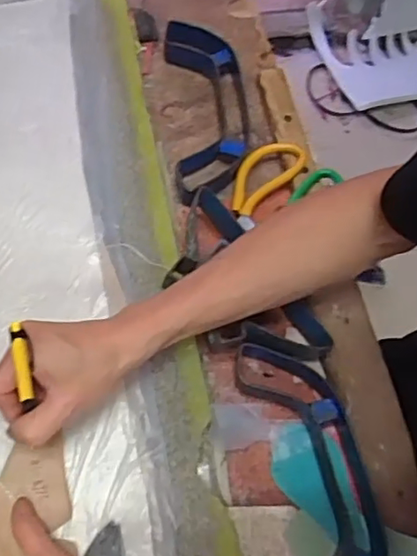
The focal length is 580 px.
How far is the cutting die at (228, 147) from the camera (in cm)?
67.6
